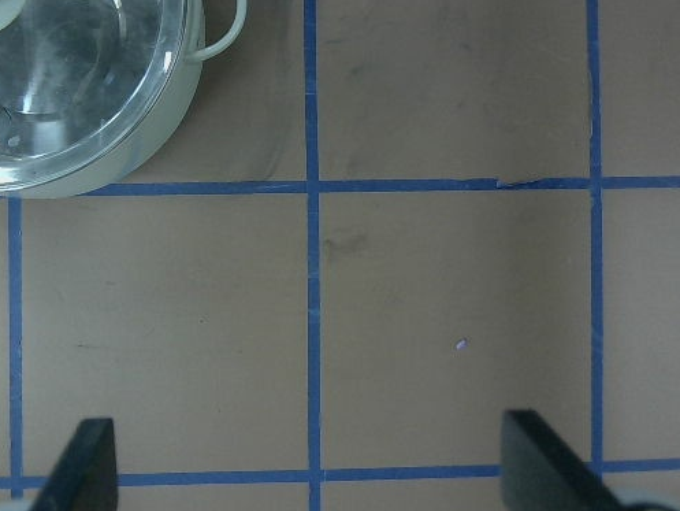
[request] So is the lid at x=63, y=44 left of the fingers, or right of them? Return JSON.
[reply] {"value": "left"}
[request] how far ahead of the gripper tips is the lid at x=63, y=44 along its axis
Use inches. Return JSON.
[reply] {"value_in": 11.5}
